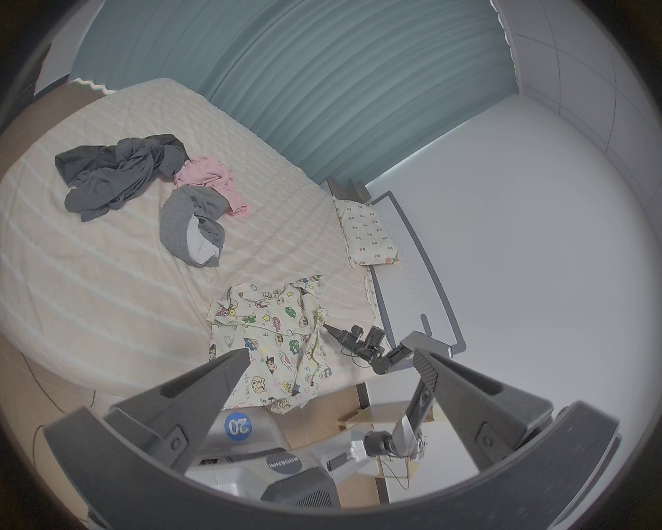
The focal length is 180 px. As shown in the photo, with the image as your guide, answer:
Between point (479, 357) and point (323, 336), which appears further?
point (479, 357)

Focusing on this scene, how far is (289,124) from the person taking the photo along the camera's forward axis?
1229 mm

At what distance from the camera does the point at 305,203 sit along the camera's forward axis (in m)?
1.10

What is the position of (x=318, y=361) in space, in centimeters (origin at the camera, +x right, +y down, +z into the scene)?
(-3.6, 31.8, 54.5)

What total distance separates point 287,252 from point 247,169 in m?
0.49

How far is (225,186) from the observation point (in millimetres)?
571

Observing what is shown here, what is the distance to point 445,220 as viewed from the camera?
117.6cm

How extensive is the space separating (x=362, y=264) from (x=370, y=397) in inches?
39.68

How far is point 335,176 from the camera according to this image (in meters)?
1.78

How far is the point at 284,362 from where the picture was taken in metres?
0.48

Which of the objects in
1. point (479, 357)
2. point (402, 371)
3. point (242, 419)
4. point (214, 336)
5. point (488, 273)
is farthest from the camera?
point (402, 371)

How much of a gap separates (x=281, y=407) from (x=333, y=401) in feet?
2.66

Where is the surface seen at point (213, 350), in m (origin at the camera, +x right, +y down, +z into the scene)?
(-0.278, 0.207, 0.357)

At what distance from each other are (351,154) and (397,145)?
0.48 meters

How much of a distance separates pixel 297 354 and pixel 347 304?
17.73 inches

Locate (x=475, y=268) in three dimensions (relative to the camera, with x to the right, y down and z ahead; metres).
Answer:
(0.923, 0.024, 0.933)

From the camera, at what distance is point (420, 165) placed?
4.871 ft

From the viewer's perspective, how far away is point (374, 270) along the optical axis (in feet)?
4.66

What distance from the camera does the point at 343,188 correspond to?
1936 mm

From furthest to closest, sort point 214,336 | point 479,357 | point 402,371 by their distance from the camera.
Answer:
1. point 402,371
2. point 479,357
3. point 214,336

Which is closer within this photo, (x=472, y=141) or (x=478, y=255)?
(x=478, y=255)

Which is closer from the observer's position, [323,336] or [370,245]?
[323,336]

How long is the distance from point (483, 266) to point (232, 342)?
132.5 centimetres
